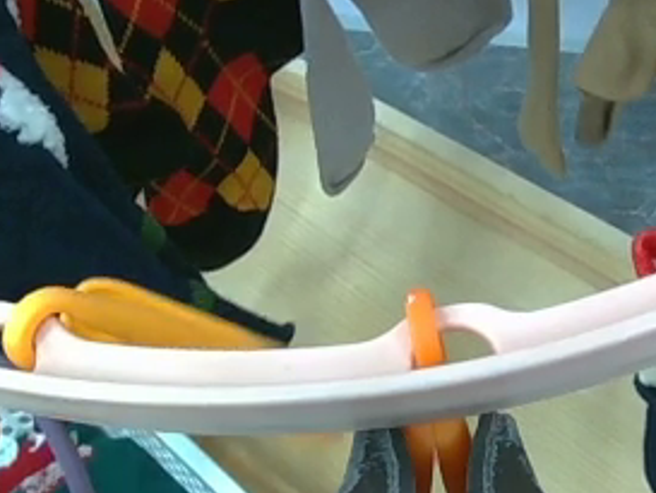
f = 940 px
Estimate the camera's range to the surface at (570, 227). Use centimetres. 53.0
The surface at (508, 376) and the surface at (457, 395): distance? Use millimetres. 7
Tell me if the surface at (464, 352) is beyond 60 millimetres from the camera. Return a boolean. true
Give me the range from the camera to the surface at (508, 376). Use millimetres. 115
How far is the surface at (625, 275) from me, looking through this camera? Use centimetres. 51.6
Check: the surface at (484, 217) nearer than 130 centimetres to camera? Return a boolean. true
